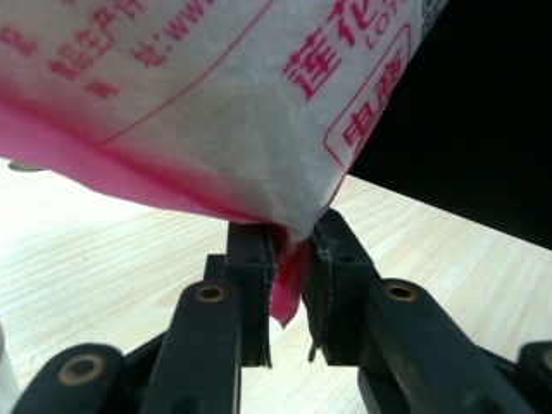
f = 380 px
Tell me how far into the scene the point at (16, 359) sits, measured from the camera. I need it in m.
approximately 0.170 metres
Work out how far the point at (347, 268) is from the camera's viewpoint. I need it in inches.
approximately 3.0 inches
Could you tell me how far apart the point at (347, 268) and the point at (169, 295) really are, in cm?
approximately 16.7 centimetres
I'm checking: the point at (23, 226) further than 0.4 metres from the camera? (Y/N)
N
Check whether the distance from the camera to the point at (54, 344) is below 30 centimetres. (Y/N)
Y
